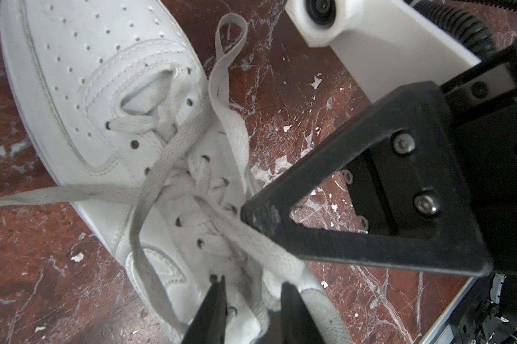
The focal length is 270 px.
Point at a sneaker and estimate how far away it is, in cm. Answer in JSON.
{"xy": [137, 132], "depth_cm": 11.8}
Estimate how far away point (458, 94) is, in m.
0.104
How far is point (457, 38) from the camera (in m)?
0.116
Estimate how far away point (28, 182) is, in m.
0.157
